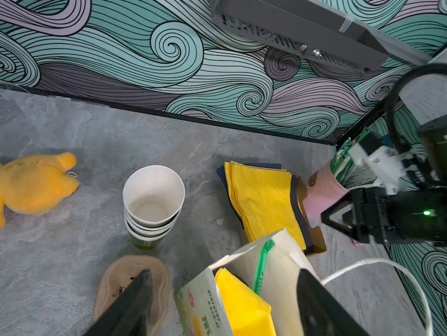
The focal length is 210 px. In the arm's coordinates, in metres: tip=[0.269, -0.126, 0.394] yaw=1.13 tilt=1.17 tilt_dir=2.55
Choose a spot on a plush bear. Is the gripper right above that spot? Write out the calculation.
Plush bear: at (23, 183)
Where the gripper would land: (147, 327)
Error right in the image: about -0.248 m
Error up in the image: about 0.178 m
Image right, in the arm's axes = (cos(yaw), sin(yaw)) = (cos(1.13), sin(1.13)) = (0.427, 0.904)
Image up, in the arm's axes = (-sin(yaw), cos(yaw)) = (-0.904, 0.427)
Move = error right * image right + error up * image up = -0.248 * (0.427, 0.904) + 0.178 * (-0.904, 0.427) = (-0.267, -0.148) m
New position = tip + move = (0.269, -0.126) + (-0.267, -0.148) = (0.002, -0.274) m
Length of the move = sqrt((-0.267)^2 + (-0.148)^2) = 0.305 m
Lined up (within 0.02 m)? 0.305 >= 0.02, so no
